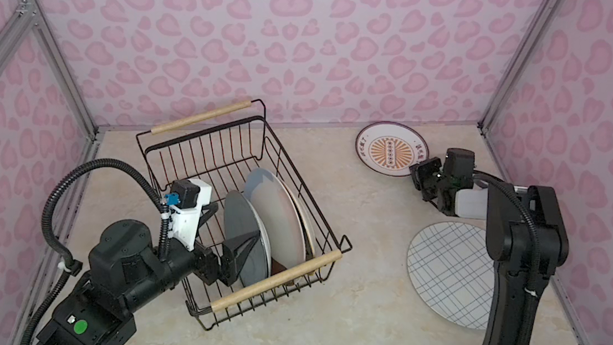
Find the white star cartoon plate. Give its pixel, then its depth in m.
(304, 224), 0.785 m
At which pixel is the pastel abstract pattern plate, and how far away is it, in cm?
(287, 241), 84.1 cm
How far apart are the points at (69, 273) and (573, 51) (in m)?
1.088
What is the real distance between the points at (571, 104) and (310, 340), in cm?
78.7
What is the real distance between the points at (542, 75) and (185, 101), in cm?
93.6
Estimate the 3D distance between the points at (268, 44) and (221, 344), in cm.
71.2
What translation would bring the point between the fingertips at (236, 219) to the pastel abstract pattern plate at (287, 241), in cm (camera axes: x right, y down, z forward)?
8.9, 7.2, 19.2
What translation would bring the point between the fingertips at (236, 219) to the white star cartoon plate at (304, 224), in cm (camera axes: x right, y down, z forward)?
11.8, 2.8, 13.6
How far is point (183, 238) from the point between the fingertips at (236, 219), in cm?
10.9
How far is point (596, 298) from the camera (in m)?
0.873
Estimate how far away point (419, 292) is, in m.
0.899
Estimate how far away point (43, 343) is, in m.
0.463
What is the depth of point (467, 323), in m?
0.858
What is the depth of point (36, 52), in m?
0.999
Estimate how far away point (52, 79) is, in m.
1.073
